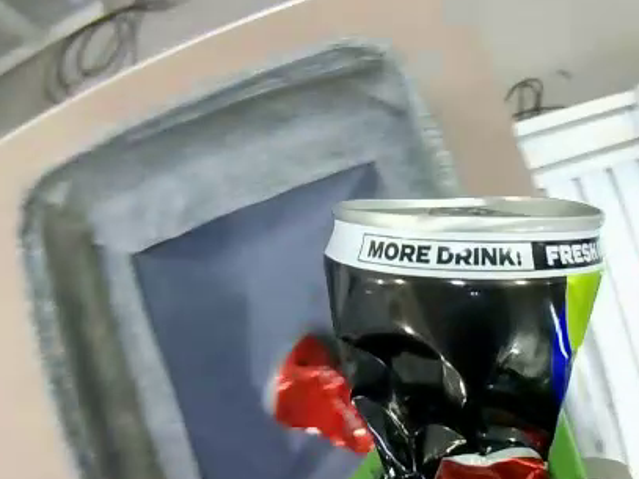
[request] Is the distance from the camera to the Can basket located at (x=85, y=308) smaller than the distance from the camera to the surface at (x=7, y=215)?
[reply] yes
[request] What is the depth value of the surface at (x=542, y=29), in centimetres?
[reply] ~111.3cm
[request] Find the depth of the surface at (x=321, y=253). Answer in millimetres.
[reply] ~326mm
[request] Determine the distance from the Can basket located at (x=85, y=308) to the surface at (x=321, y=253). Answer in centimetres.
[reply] ~14.6cm
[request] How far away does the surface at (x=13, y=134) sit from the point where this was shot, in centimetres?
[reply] ~40.2cm
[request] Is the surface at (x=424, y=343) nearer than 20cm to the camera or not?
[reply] yes
